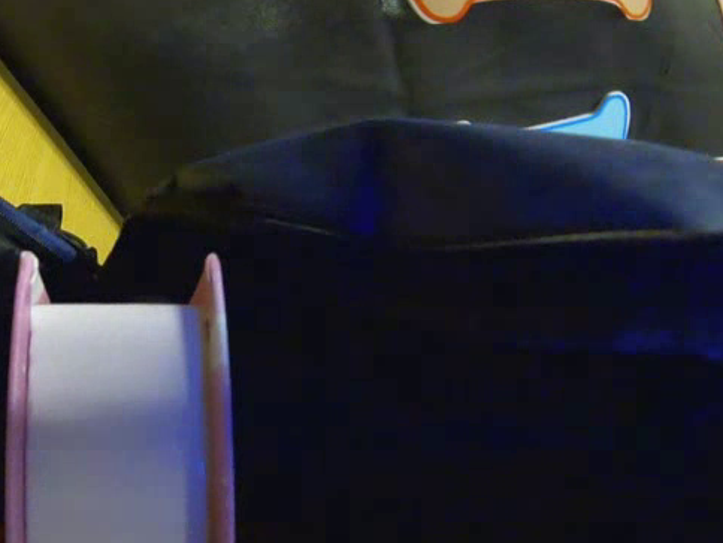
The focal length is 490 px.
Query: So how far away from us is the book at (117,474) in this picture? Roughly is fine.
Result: about 2 inches
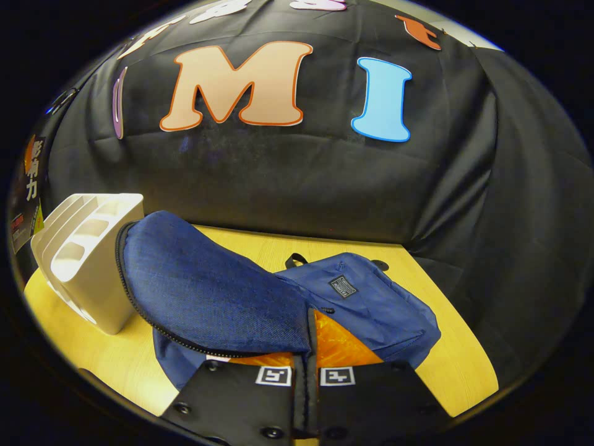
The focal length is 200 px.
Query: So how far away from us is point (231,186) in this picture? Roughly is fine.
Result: about 21 inches
